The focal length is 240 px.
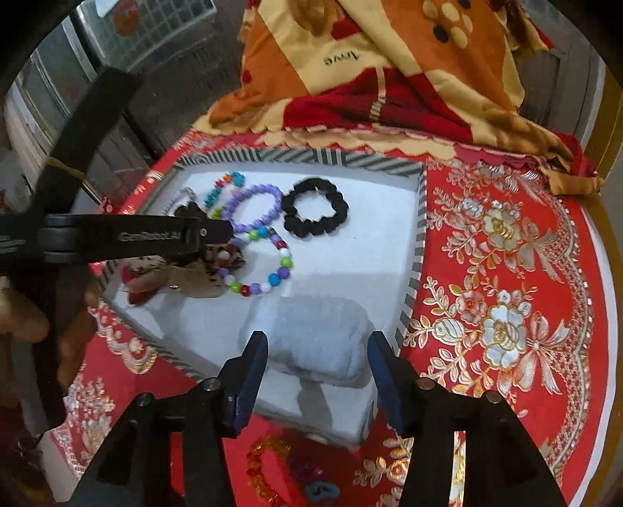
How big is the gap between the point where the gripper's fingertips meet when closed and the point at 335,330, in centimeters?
1.3

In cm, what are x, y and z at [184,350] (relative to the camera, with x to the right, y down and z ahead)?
(-11.7, 6.6, 18.7)

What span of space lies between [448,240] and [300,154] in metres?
0.17

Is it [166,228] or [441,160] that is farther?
[441,160]

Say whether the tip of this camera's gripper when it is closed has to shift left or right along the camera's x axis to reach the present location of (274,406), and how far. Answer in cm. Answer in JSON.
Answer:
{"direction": "left", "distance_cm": 3.0}

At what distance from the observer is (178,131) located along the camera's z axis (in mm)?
761

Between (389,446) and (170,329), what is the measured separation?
0.701 feet

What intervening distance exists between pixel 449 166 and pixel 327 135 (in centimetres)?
16.4

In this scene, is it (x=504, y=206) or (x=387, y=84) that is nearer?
(x=504, y=206)

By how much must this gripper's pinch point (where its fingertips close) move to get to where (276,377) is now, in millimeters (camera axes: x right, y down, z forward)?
(-29, 37, 35)

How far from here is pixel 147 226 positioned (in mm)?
87

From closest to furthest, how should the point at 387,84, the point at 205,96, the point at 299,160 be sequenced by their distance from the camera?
the point at 299,160
the point at 387,84
the point at 205,96

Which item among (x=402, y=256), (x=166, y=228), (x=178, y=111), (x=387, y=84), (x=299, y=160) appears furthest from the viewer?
(x=178, y=111)

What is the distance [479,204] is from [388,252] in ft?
0.41

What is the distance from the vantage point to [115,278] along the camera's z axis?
237mm

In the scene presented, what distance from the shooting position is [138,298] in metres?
0.22

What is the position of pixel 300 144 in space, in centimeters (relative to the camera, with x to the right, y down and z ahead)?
(-1.9, -17.9, 29.0)

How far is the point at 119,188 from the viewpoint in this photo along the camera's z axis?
1.35 m

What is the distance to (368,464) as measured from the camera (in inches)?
4.91

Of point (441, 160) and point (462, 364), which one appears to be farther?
point (441, 160)

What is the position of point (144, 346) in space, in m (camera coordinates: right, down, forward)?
(-0.177, 0.073, 0.198)

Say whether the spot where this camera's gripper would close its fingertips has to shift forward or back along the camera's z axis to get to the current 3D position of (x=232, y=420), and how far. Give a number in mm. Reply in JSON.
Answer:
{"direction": "back", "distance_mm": 63}

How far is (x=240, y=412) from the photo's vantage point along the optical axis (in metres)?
0.07

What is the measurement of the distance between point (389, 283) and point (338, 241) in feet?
0.19

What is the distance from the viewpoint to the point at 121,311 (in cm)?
22.2

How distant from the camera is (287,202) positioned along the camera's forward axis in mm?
224

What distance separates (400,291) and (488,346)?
3.38 inches
